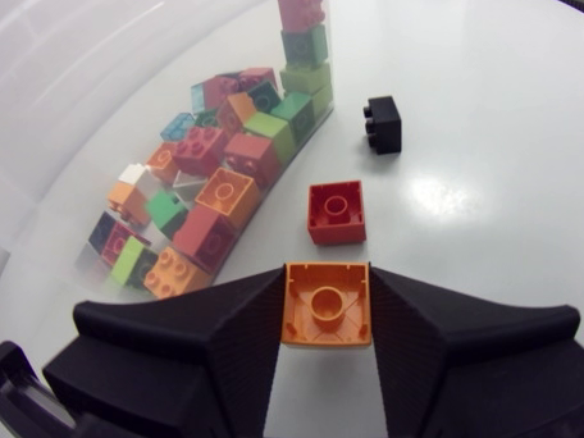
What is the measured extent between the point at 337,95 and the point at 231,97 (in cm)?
15.4

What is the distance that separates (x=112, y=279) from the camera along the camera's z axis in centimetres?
11.2

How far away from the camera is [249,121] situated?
16.0 cm

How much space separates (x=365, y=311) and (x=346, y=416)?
0.070 meters

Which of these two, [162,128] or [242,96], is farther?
[242,96]

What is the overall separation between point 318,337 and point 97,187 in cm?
10.1

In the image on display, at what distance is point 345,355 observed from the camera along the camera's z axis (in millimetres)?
137

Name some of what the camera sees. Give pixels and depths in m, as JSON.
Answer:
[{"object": "small black duplo brick", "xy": [384, 123], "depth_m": 0.179}, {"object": "small orange duplo brick", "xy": [327, 304], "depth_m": 0.101}, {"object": "square red duplo brick", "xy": [337, 211], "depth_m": 0.172}]

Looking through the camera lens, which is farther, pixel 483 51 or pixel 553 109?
pixel 483 51

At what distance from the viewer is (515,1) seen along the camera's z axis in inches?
13.72

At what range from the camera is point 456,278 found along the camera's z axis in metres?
0.141

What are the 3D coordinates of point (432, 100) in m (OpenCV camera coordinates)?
(0.125, -0.107, 0.224)

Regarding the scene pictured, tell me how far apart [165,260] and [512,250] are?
0.641ft

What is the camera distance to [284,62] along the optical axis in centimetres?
16.4

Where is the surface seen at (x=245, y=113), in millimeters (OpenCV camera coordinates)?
(-27, -59, 154)

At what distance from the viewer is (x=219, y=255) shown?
7.08 inches

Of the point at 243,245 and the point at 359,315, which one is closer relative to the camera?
the point at 359,315

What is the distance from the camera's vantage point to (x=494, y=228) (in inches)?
5.81
